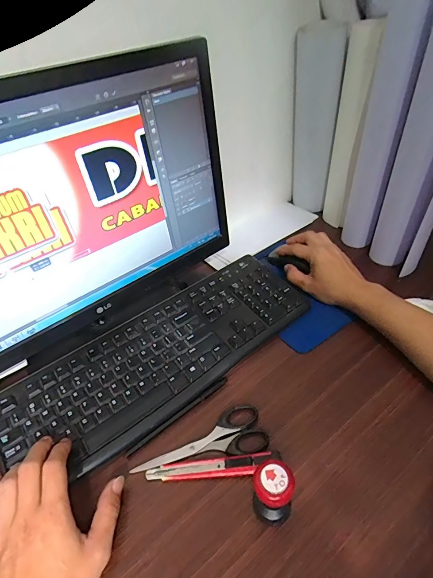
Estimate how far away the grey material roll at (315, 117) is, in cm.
65.0
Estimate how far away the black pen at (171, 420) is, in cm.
41.7
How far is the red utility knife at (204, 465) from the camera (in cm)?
36.8
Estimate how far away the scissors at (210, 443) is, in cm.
39.2
